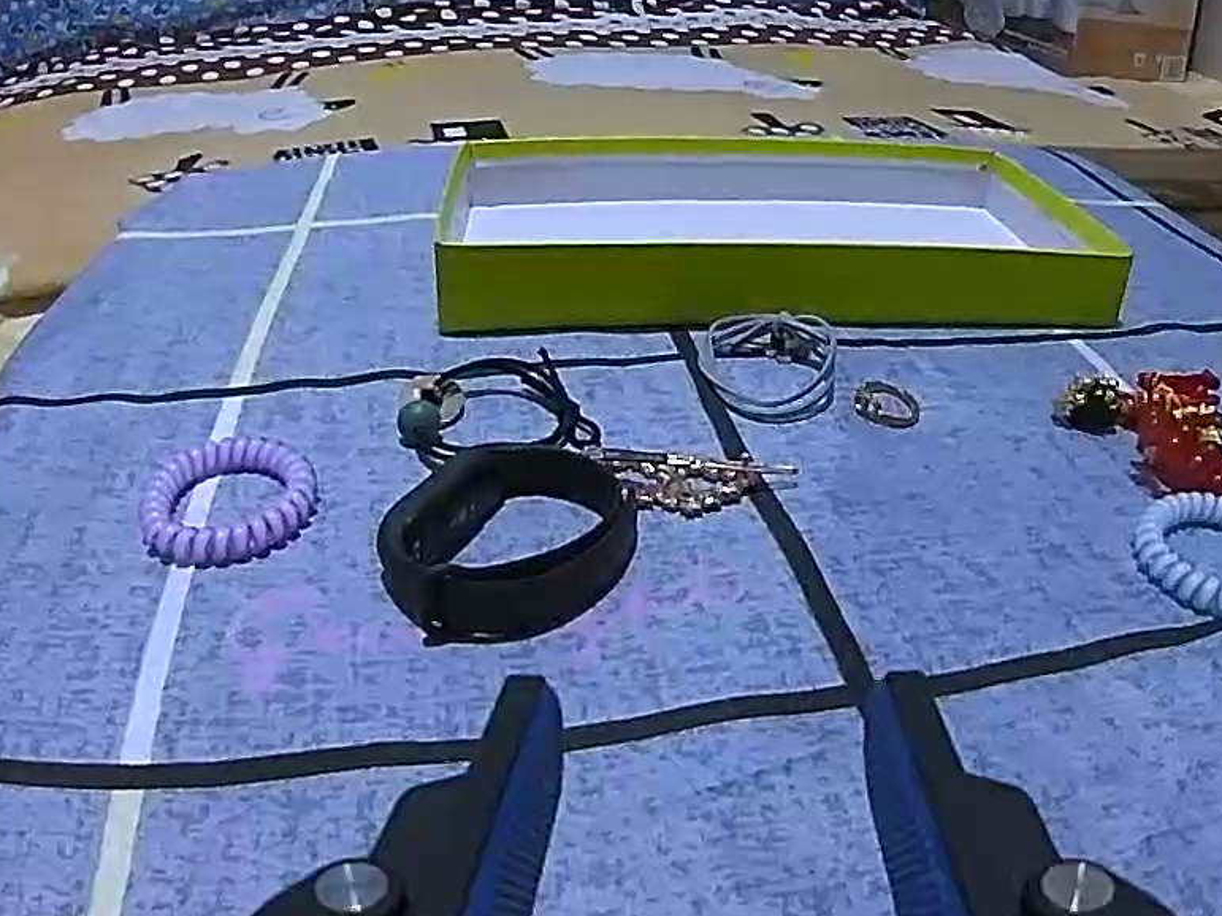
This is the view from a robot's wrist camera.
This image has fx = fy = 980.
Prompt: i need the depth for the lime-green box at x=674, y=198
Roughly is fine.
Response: Roughly 19 inches.

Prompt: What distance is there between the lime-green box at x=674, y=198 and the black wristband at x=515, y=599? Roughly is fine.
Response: Approximately 12 inches.

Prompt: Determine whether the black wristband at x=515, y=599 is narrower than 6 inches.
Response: Yes.

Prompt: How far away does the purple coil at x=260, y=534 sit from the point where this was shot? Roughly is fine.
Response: 9 inches or so.

